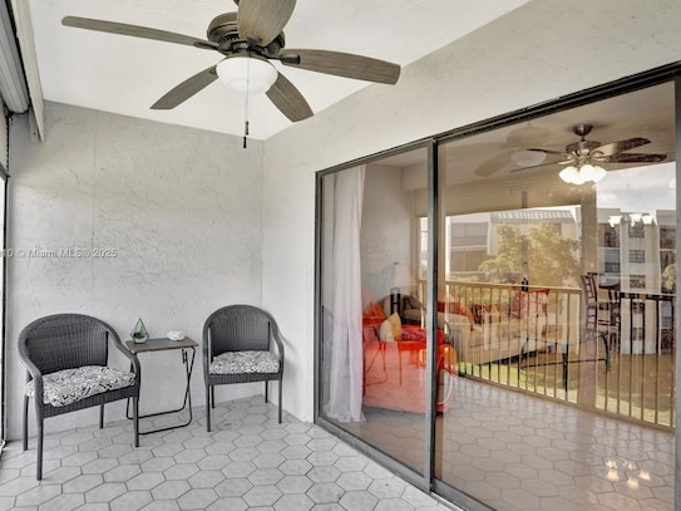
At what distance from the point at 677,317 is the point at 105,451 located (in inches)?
135

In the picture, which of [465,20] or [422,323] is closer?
[465,20]

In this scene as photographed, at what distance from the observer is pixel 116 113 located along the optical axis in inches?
148

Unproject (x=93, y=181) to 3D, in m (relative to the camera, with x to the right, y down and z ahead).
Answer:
(-1.97, -0.59, 3.69)

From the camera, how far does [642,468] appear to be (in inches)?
67.9

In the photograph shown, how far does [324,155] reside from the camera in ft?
11.6

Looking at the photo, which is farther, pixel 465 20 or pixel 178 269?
pixel 178 269

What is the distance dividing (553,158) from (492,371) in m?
1.11

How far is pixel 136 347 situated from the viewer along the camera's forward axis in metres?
3.44

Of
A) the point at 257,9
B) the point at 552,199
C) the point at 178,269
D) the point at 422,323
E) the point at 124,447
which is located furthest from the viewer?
the point at 178,269

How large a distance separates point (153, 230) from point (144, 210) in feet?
0.60

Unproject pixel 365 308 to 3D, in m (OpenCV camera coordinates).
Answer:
(0.18, 0.38, 3.25)

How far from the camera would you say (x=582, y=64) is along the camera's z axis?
1823 millimetres

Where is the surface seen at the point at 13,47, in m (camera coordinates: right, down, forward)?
(-1.70, -1.09, 2.42)

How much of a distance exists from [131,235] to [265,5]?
289 centimetres

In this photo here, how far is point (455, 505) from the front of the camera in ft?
7.98

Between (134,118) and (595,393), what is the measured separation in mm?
3843

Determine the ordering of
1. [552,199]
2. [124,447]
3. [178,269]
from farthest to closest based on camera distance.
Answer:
[178,269] → [124,447] → [552,199]

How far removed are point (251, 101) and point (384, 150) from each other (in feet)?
3.72

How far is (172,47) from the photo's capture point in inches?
100

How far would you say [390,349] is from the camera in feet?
10.0

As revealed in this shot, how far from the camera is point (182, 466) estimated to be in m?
2.95
